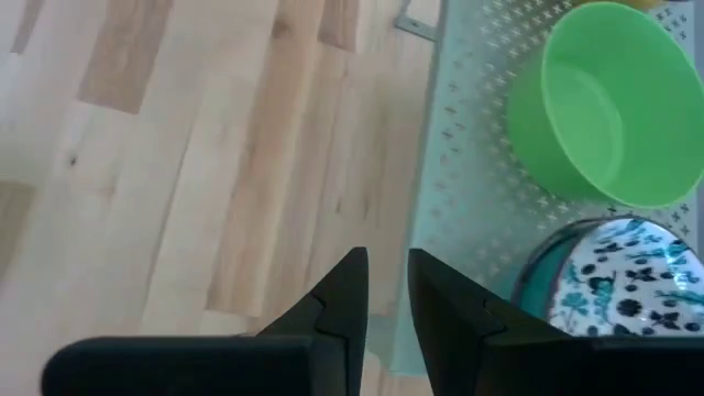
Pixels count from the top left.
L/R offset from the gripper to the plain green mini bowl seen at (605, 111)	right: 15.3 cm
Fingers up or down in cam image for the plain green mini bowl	up
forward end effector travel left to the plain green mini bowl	13.9 cm
